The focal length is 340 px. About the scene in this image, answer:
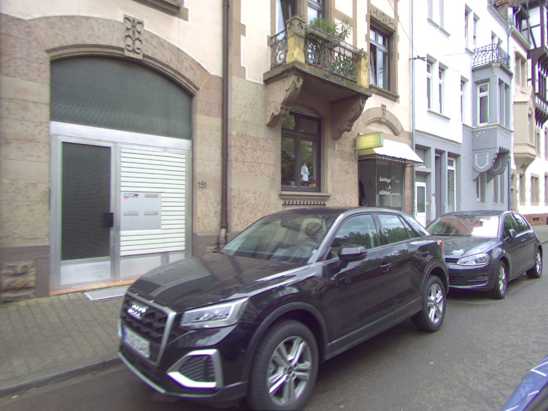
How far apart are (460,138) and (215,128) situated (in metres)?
13.0

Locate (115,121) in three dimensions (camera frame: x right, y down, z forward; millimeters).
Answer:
(-2801, -1434, 5952)

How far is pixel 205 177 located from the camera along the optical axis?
6.96m

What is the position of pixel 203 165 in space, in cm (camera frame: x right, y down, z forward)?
(-144, -78, 692)

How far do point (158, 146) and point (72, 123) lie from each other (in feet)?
4.80

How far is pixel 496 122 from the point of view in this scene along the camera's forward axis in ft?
52.6

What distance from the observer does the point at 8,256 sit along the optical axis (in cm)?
476

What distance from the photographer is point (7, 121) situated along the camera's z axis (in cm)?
483

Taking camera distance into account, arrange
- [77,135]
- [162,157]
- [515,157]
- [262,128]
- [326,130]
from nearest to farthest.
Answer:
1. [77,135]
2. [162,157]
3. [262,128]
4. [326,130]
5. [515,157]

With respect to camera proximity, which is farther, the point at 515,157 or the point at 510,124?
the point at 515,157

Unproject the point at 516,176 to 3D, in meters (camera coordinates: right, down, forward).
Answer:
(15.29, -1.73, 21.66)

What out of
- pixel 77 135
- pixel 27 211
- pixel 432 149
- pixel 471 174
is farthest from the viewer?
pixel 471 174

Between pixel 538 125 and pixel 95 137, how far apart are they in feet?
97.2

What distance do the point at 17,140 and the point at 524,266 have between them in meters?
8.93

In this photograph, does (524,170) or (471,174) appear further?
(524,170)

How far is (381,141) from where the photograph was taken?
30.5ft

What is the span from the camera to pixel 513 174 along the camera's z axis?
69.5 feet

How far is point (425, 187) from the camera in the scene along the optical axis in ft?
45.0

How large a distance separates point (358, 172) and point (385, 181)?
80.7 inches

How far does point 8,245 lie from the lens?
479 centimetres

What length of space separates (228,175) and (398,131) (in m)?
7.52

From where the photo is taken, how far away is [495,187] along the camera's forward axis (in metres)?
19.4
